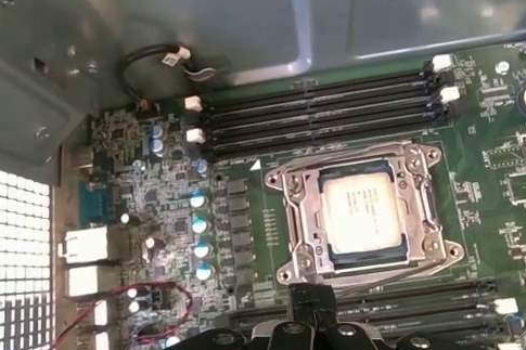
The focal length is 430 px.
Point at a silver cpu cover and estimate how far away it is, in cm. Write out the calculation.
Pixel: (364, 224)
Opposite edges: (353, 150), (373, 283)
Size in pixels = sqrt((373 - 353)**2 + (283 - 150)**2) = 134 px
Actual size ~ 7.5 cm
Distance from the camera = focal length * actual size / size in pixels = 430 * 7.5 / 134 = 24.1 cm
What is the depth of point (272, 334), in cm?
11.7
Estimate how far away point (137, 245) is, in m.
0.254
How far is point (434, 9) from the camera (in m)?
0.218
